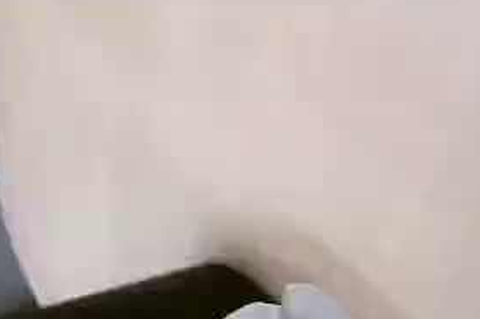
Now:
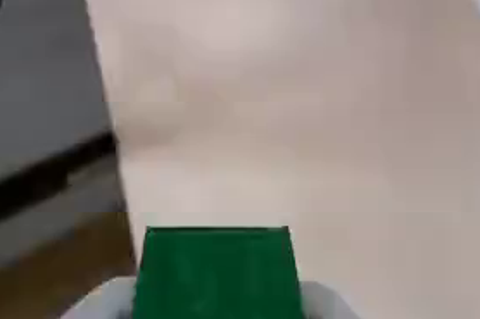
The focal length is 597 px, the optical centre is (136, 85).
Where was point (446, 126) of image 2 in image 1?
out of view
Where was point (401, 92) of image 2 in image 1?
out of view
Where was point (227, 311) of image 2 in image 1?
on the gripper
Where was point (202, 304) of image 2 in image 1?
on the gripper
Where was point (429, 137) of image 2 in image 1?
out of view
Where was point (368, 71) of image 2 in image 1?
out of view
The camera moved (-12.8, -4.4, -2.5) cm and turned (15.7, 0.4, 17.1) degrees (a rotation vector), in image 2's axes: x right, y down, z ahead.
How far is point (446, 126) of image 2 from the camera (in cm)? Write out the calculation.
In image 1: out of view, so can't triangulate
Depth ≈ 22.2 cm
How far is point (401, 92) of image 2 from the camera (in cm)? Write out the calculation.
In image 1: out of view, so can't triangulate
Depth ≈ 23.0 cm
